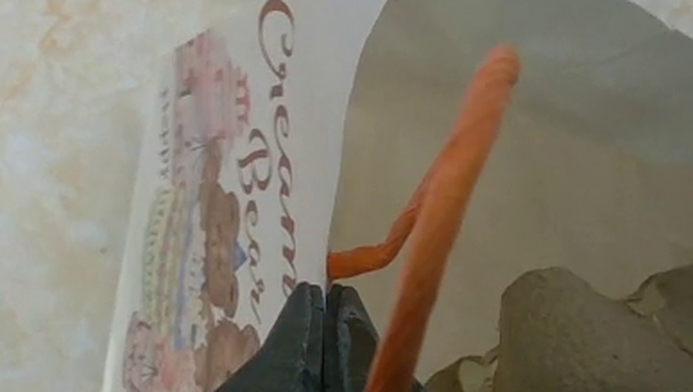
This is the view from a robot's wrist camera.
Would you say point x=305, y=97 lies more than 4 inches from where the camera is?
Yes.
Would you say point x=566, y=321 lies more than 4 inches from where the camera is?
Yes.
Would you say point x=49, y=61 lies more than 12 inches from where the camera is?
Yes.
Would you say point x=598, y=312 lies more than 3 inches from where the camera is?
Yes.
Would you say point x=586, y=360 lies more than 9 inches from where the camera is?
No.
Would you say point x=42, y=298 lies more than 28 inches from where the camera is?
No.
